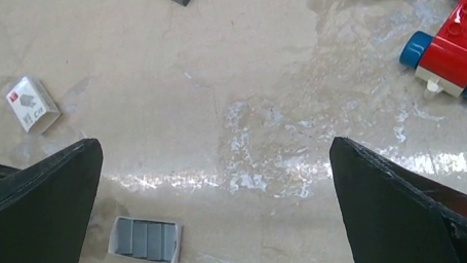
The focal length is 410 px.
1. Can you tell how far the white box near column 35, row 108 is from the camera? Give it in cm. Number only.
38.8
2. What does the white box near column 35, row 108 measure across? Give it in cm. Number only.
3.7
